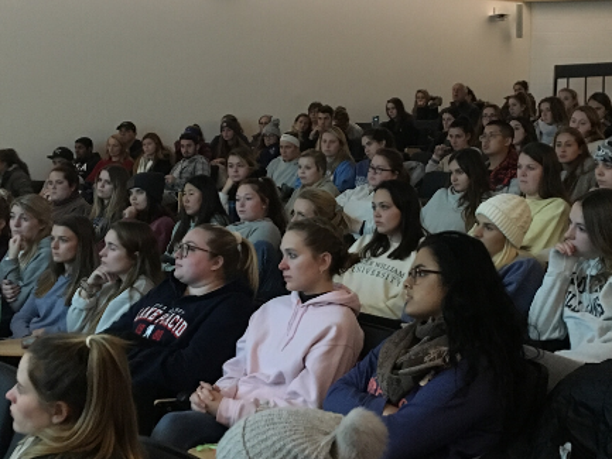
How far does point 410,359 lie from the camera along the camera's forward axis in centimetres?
259

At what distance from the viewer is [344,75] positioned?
39.4 ft

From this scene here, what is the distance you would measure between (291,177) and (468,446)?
5.90 metres

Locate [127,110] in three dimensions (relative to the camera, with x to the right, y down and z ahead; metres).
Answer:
(-1.94, -1.29, 10.42)

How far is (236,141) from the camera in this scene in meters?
9.90

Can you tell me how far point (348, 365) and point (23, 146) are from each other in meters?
7.42

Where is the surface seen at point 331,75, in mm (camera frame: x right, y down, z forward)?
(320, -1929, 11892)

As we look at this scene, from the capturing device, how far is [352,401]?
9.19 ft

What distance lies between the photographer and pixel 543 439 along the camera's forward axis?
2.37 metres

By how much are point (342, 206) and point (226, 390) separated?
2.73 meters

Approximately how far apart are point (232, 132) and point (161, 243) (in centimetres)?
415

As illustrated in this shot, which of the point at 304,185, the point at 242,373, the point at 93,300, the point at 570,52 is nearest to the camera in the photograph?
the point at 242,373

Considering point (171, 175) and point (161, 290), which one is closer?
point (161, 290)

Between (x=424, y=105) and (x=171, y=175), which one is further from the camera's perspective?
(x=424, y=105)

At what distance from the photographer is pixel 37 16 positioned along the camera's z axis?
973 cm

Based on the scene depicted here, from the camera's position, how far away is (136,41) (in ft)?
34.1

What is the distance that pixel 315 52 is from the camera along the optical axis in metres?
11.7

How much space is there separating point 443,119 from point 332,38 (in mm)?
3028

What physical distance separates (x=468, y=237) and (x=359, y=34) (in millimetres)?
9851

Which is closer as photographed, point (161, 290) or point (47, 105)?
point (161, 290)

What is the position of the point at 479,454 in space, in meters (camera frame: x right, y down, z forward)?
(0.45, 0.59, 2.46)

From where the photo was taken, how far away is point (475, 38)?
13.3 m

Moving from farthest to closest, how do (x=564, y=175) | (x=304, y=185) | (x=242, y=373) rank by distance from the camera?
1. (x=304, y=185)
2. (x=564, y=175)
3. (x=242, y=373)
